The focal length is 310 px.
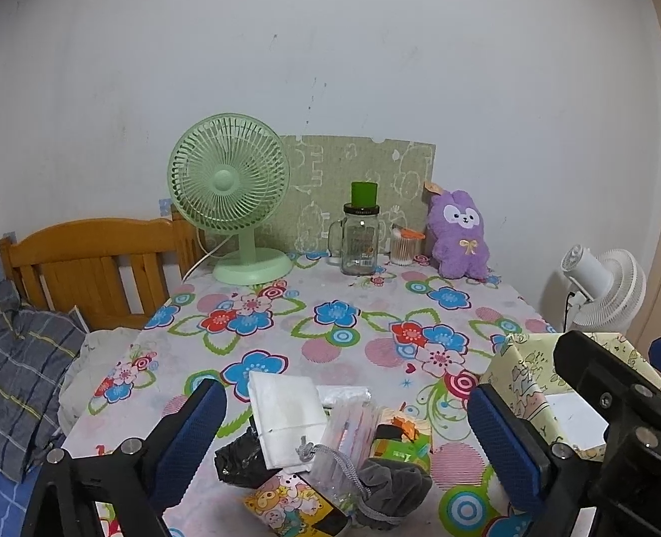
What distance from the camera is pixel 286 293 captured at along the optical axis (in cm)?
55.7

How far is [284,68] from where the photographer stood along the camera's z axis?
596 mm

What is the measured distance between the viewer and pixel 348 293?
559 mm

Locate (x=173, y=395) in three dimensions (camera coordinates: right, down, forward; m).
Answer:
(-0.189, 0.146, 0.310)

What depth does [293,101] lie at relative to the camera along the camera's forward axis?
629mm

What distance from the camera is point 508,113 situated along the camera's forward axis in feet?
2.060

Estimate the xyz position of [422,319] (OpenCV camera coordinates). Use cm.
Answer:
(14.8, 8.2, 47.7)

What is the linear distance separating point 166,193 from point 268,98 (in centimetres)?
34.0

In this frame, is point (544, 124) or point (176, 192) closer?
point (176, 192)

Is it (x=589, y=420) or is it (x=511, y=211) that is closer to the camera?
(x=589, y=420)

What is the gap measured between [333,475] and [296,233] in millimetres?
606

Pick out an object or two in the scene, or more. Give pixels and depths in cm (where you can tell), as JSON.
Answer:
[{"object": "green lid", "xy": [365, 194], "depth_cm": 58.7}, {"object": "flowered table", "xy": [344, 336], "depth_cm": 43.4}, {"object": "clear drawstring pouch", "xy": [344, 451]}, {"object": "wooden headboard", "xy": [92, 266], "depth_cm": 71.9}, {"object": "black bag", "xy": [240, 457], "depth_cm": 21.6}, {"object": "white tissue pack", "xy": [281, 417], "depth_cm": 23.1}]

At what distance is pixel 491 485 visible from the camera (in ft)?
0.661

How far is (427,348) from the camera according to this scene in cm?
40.5

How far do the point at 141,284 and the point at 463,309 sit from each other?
806 millimetres

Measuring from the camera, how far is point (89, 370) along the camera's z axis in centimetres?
43.0

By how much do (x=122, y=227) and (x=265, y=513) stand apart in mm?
777

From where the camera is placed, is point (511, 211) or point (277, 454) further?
point (511, 211)
